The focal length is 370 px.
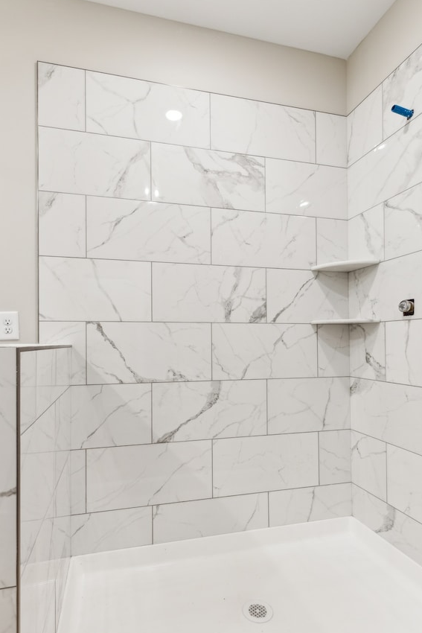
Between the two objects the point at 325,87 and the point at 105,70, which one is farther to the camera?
the point at 325,87

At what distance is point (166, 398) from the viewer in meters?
1.50

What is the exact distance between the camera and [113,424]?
56.7 inches

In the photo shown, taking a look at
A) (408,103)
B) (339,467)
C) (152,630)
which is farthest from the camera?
(339,467)

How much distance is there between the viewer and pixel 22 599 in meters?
0.65

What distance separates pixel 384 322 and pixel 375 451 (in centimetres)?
55

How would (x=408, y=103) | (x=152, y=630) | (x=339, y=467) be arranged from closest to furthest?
1. (x=152, y=630)
2. (x=408, y=103)
3. (x=339, y=467)

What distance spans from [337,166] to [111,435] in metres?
1.58

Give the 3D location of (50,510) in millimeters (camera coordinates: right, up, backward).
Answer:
(-417, -503, -933)

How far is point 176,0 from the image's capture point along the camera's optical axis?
1497 millimetres

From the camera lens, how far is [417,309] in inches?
54.4

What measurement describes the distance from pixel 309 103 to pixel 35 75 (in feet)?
3.85

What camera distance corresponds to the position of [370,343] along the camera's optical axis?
64.5 inches

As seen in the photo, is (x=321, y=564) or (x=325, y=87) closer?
(x=321, y=564)

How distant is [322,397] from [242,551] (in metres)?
0.74

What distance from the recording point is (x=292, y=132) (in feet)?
5.65

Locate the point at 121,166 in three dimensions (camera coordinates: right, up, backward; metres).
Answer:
(-0.36, 0.60, -1.49)

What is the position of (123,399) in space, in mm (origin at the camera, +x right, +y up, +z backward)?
(-348, -332, -1457)

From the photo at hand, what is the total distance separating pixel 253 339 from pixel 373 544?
3.26ft

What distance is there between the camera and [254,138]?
167 centimetres

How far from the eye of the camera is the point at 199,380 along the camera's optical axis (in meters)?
1.55

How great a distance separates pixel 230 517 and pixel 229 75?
190 centimetres

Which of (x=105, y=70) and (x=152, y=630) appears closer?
(x=152, y=630)
